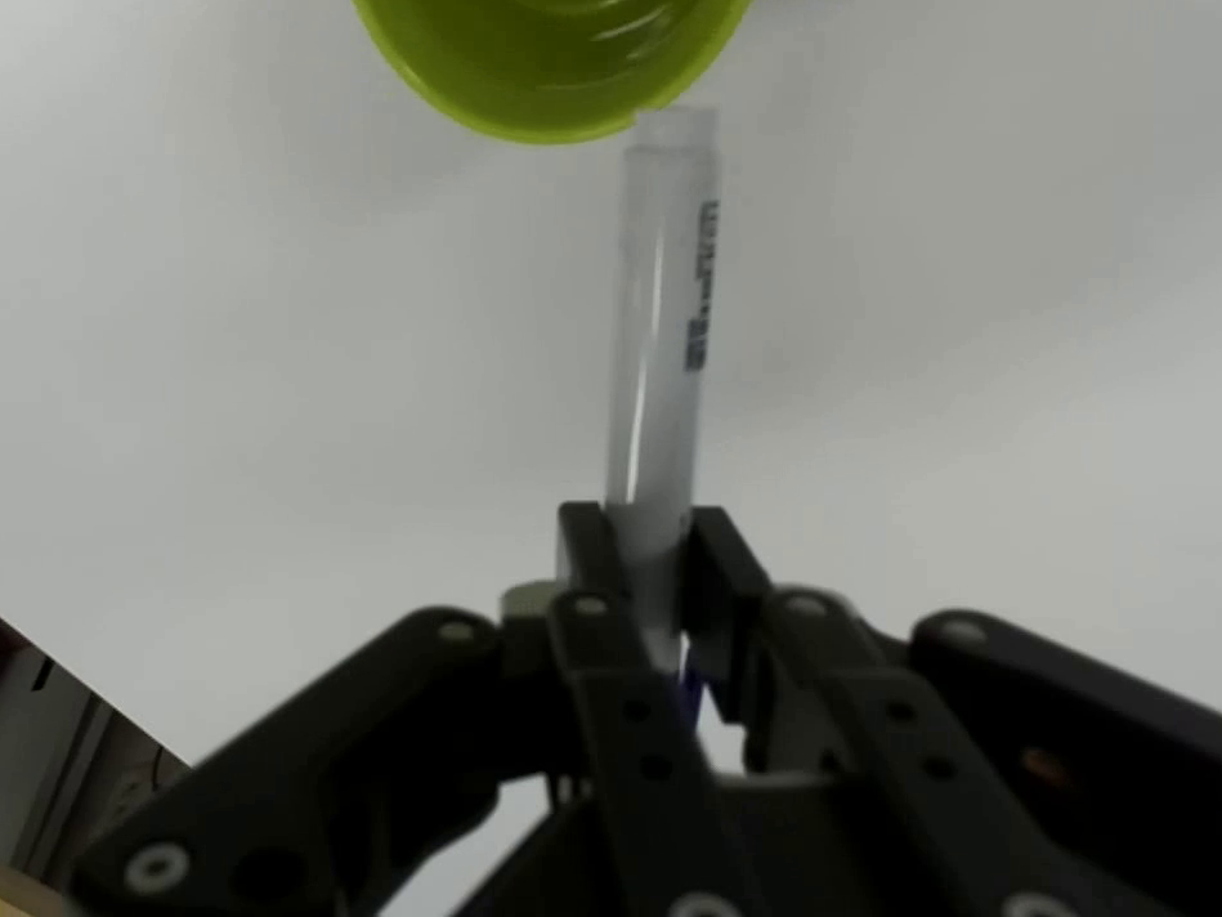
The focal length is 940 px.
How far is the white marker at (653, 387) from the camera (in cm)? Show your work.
Physical span ≈ 1.3 cm
Edge pixels: (613, 385), (698, 390)
Span in the image = sqrt((698 - 613)^2 + (390 - 385)^2) = 85 px
Distance = focal length * physical span / span in the image = 940 * 1.3 / 85 = 14.4 cm
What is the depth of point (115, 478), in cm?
44.0
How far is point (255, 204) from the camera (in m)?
0.340
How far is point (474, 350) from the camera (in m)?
0.365
